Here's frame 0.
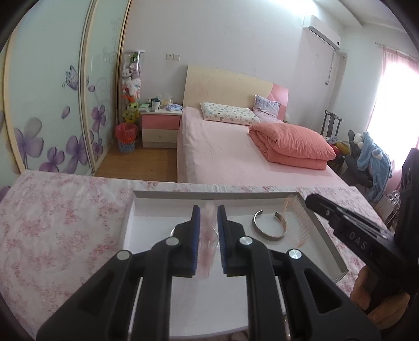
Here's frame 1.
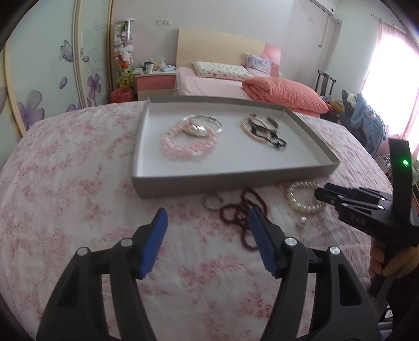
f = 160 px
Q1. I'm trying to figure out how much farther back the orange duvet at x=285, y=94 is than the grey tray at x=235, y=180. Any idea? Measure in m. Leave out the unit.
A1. 0.86

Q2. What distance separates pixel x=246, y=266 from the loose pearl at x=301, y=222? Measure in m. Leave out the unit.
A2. 0.09

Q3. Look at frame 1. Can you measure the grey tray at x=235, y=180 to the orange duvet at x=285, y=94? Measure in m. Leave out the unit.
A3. 1.18

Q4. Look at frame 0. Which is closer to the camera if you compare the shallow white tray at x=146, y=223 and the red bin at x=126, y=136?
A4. shallow white tray

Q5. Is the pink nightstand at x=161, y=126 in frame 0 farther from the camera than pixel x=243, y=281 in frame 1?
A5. Yes.

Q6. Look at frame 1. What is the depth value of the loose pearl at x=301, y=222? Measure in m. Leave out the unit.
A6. 0.16

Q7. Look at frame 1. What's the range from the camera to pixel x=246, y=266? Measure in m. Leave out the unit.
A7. 0.13

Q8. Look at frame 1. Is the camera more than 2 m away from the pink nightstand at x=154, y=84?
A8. No.

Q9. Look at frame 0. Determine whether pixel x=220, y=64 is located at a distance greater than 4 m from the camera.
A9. No.

